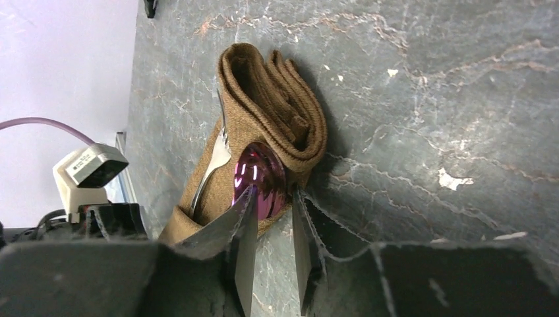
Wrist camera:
Operator: how far is the silver fork off the gripper centerline, left or right?
Robot: left 3.9 centimetres
Operator: Report fingertip-to-cloth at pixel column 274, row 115 range.
Robot: about 3.9 centimetres
Operator: How much farther forward along the gripper's pointing direction is the silver fork than the fingertips?
Robot: about 5.5 centimetres
